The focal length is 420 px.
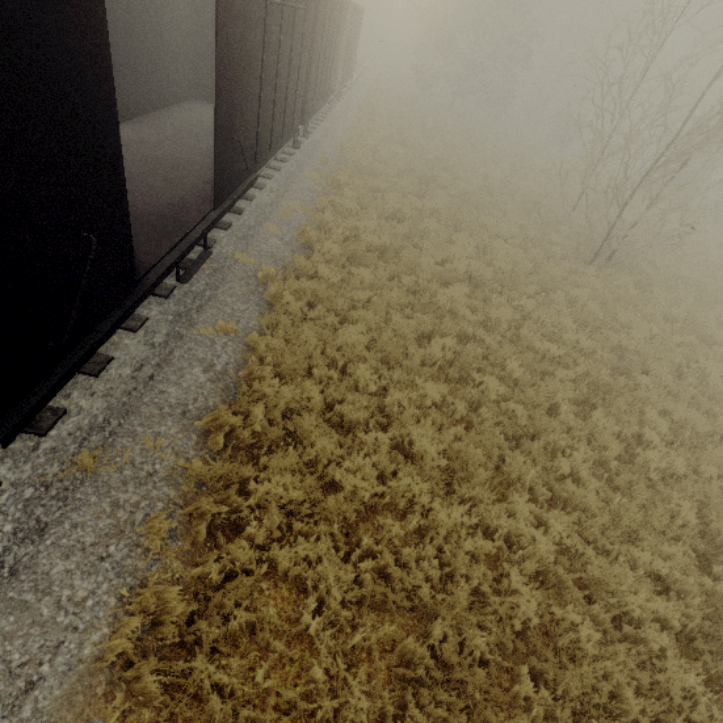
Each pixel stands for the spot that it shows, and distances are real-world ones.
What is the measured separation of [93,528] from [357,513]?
3.00 meters

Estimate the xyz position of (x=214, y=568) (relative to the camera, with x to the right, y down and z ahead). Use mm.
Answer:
(-1552, 2191, 4421)

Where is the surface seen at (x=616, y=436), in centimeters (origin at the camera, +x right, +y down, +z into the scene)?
(459, 135, 758)

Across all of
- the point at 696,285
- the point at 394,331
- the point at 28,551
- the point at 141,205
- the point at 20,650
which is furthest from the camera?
the point at 696,285

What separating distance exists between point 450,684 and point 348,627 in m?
1.11

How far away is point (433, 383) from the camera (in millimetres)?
7512

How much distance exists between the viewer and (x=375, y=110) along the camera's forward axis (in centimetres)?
2813

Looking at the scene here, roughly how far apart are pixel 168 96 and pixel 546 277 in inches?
470

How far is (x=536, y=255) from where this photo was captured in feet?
45.1

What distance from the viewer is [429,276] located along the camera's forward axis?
11.0 meters

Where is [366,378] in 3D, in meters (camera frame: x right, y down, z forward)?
(0.09, 0.28, 6.90)

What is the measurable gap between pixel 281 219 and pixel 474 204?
918 cm

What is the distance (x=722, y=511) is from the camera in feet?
21.3

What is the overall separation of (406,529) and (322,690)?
2.05 metres

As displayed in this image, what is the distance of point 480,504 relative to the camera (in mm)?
5932

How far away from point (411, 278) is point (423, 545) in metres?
7.09

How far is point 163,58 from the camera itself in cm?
1087

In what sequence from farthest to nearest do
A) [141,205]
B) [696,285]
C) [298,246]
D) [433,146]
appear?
[433,146] → [696,285] → [298,246] → [141,205]

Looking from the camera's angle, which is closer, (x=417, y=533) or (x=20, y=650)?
(x=20, y=650)

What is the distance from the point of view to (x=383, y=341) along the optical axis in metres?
7.84

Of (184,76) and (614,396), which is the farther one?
(184,76)

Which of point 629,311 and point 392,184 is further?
point 392,184

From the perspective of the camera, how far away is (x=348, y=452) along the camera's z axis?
6.14m
